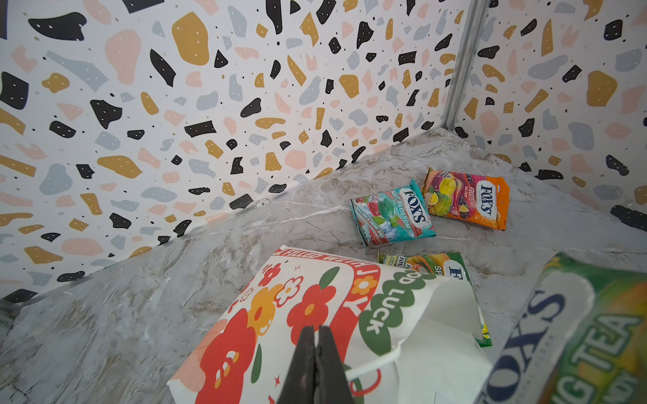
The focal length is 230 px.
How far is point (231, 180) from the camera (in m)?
0.548
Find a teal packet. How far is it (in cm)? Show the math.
Pixel: (389, 215)
Opposite edges: (358, 228), (426, 207)
Size in pixels = √((426 − 358)² + (228 − 207)²) = 71 px
Physical size ≈ 14.4 cm
Depth = focal length × physical size ÷ size in pixels = 230 × 14.4 ÷ 71 = 46.6 cm
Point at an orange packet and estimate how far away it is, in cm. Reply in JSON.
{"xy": [463, 197], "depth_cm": 45.6}
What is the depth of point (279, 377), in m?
0.136
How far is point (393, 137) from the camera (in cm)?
67.9
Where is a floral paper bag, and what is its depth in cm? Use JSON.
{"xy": [308, 288], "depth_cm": 17.8}
